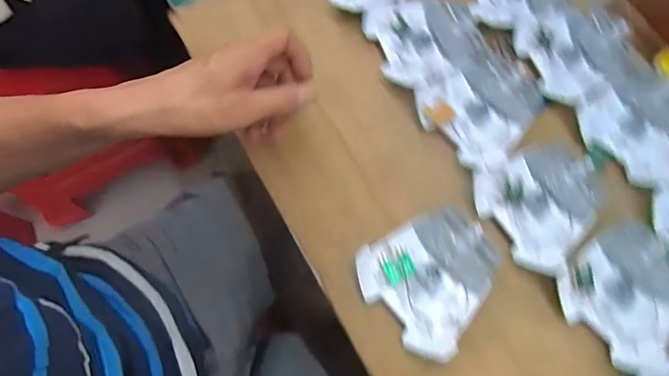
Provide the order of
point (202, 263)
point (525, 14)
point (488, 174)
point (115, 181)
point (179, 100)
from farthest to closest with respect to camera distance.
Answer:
point (115, 181), point (202, 263), point (525, 14), point (488, 174), point (179, 100)

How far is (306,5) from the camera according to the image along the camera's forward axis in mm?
473

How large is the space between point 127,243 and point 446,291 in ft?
1.15

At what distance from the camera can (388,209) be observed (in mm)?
414

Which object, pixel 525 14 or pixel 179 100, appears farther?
pixel 525 14

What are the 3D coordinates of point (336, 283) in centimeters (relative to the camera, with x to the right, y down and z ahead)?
(0.2, 7.9, 40.7)

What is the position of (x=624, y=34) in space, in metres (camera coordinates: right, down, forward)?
(0.294, -0.156, 0.456)

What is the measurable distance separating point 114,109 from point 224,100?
77 mm

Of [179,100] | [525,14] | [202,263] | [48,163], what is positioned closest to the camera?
[179,100]

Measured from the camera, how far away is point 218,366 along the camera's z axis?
50.3 centimetres

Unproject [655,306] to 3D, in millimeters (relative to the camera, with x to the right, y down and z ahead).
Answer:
(268, 98, 389)

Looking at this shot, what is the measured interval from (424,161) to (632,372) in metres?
0.23

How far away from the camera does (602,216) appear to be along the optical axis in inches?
16.03

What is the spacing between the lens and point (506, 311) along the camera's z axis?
39.7cm

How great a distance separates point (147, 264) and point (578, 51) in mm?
503

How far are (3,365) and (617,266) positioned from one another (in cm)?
44.6

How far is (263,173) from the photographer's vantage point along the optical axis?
42.4 cm

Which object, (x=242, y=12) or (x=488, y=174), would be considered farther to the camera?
(x=242, y=12)

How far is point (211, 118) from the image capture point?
1.142 feet

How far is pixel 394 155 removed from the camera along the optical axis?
432mm

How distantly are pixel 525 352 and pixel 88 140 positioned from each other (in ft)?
1.27

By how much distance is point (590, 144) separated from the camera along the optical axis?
0.42 metres

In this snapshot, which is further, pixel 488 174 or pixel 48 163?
pixel 488 174
